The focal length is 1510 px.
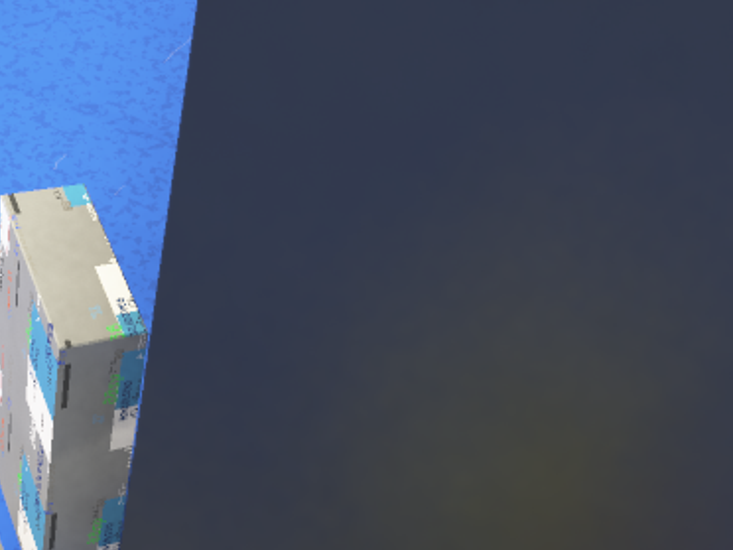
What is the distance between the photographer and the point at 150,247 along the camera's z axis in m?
0.902

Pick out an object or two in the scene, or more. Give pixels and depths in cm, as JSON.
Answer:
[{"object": "box", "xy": [64, 387], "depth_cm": 62.3}]

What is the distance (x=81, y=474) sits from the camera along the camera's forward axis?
0.670m

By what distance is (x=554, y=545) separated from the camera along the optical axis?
1.327 ft

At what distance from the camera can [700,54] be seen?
289mm

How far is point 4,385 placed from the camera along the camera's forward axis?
71.8cm

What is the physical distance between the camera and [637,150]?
0.308m

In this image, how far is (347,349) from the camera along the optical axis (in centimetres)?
35.9
